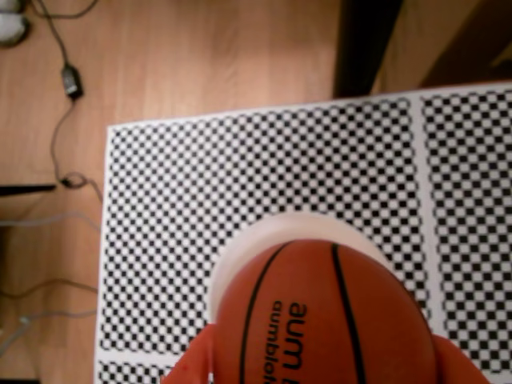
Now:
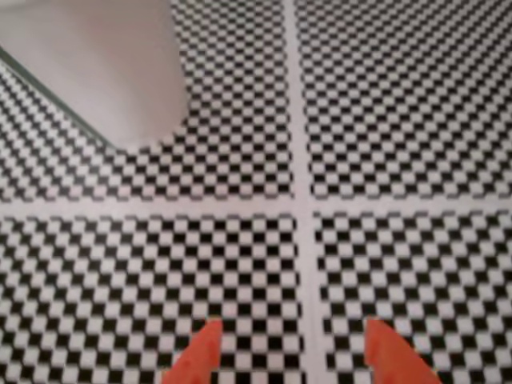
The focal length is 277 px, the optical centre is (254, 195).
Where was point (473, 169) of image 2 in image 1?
out of view
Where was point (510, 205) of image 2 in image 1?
out of view
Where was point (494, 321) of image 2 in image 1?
out of view
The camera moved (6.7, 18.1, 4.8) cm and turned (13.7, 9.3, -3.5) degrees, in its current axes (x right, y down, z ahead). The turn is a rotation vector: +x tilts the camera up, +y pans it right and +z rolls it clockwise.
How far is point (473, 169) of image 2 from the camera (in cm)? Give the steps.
Match in image 1: out of view, so can't triangulate
Depth by eye ≈ 14.1 cm
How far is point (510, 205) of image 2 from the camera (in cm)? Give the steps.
Match in image 1: out of view, so can't triangulate
Depth by eye ≈ 13.3 cm
